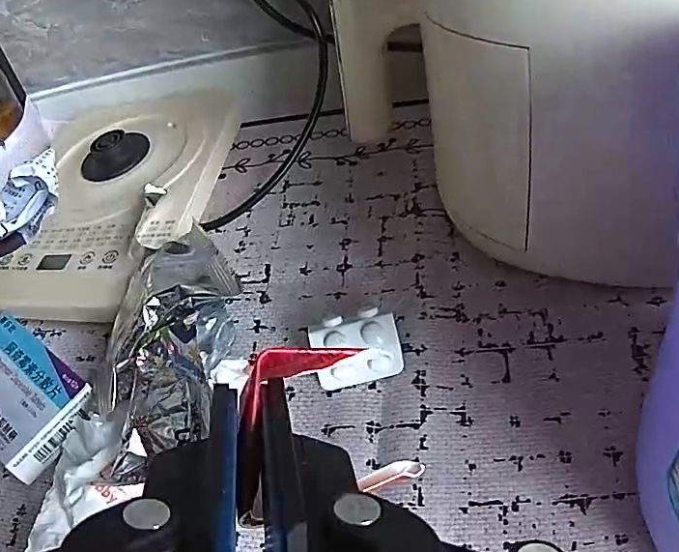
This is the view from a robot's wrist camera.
Operator: What's the depth to the spot at [636, 508]? Tell me briefly.
Robot: Depth: 8.6 in.
Operator: What's the depth to the spot at [598, 131]? Tell me briefly.
Robot: Depth: 8.8 in.
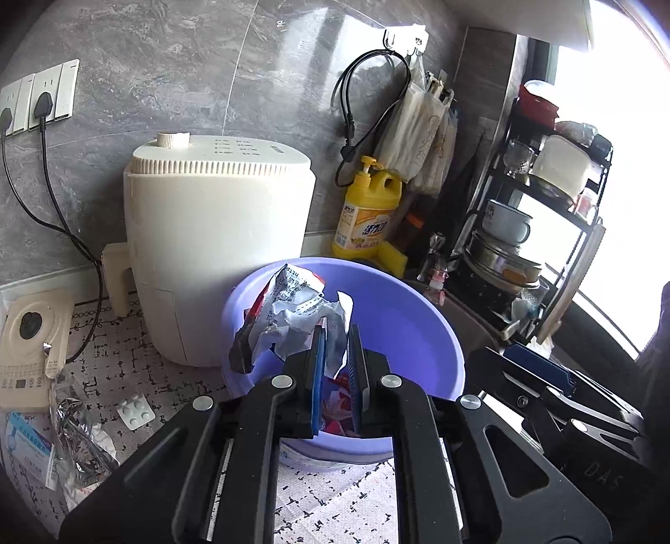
Operator: What's the depth to the spot at [356, 276]? Tell me briefly.
Robot: Depth: 10.7 in.
Operator: What's the depth to the spot at [542, 317]? Tell me briefly.
Robot: Depth: 17.2 in.
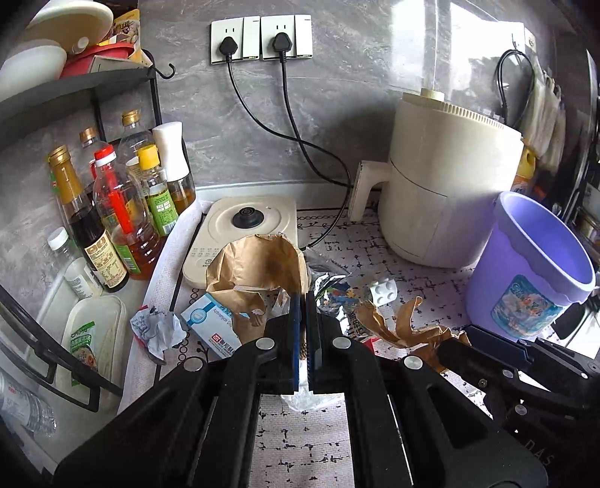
Operator: What's the depth to the spot at [366, 429]? Tell me briefly.
Robot: Depth: 1.6 in.
Operator: What's the depth to the spot at [233, 199]? Tell me briefly.
Robot: Depth: 17.9 in.
